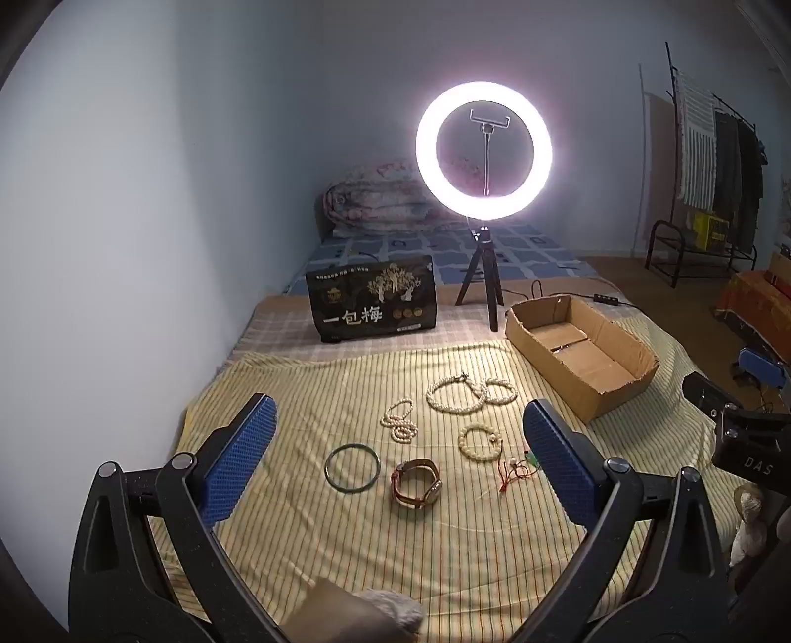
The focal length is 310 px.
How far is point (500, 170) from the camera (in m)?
0.498
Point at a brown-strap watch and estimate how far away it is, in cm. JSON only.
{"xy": [421, 463], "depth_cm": 33.3}
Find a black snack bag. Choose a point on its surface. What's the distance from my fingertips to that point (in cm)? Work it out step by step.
Where the fingertips would meet: pixel (395, 391), depth ~ 13.1 cm
Black snack bag: pixel (385, 298), depth ~ 57.3 cm
Ahead = object depth - fingertip depth = 57.3 - 13.1 = 44.2 cm
Right of the fingertips ~ -2.0 cm
Down from the fingertips ~ -6.2 cm
Total distance = sqrt(ahead**2 + right**2 + down**2) = sqrt(44.2**2 + (-2.0)**2 + (-6.2)**2) = 44.7 cm
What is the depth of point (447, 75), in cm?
130.3
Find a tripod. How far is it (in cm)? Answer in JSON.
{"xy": [484, 246], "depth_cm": 57.2}
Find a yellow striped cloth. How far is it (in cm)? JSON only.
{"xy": [479, 557], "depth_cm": 22.7}
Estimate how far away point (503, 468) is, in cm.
32.2
